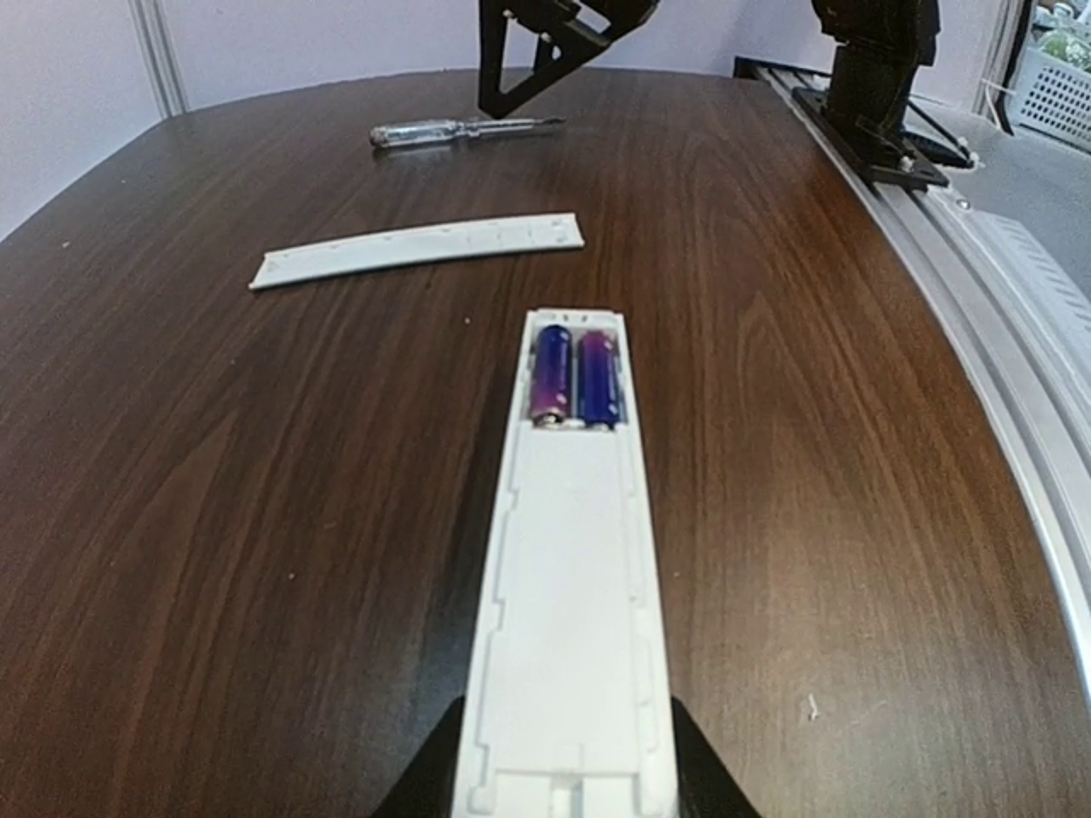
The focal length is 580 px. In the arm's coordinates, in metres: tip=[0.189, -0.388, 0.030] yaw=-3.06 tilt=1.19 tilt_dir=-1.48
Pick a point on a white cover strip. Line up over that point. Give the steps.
White cover strip: pixel (554, 230)
Where the gripper would land: (566, 724)
Error right in the image ≈ -0.005 m
Error up in the image ≈ 0.207 m
Image right, in the arm's axes = (cos(yaw), sin(yaw)) = (cos(-3.06), sin(-3.06)) = (-0.997, -0.082)
Image up, in the arm's axes = (-sin(yaw), cos(yaw)) = (0.082, -0.997)
Move = error right * image right + error up * image up = -0.005 * (-0.997, -0.082) + 0.207 * (0.082, -0.997) = (0.022, -0.206) m
Target = tip + move = (0.189, -0.388) + (0.022, -0.206) = (0.211, -0.594) m
Length of the move = sqrt(0.022^2 + (-0.206)^2) = 0.207 m
Already lined up (within 0.02 m)? 0.207 >= 0.02, so no
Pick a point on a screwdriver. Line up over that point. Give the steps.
Screwdriver: pixel (430, 132)
Where the gripper would land: (566, 724)
Error right in the image ≈ -0.090 m
Error up in the image ≈ 0.349 m
Image right, in the arm's axes = (cos(yaw), sin(yaw)) = (cos(-3.06), sin(-3.06)) = (-0.997, -0.082)
Image up, in the arm's axes = (-sin(yaw), cos(yaw)) = (0.082, -0.997)
Move = error right * image right + error up * image up = -0.090 * (-0.997, -0.082) + 0.349 * (0.082, -0.997) = (0.118, -0.341) m
Target = tip + move = (0.189, -0.388) + (0.118, -0.341) = (0.307, -0.729) m
Length of the move = sqrt(0.118^2 + (-0.341)^2) = 0.361 m
Already lined up (within 0.02 m)? 0.361 >= 0.02, so no
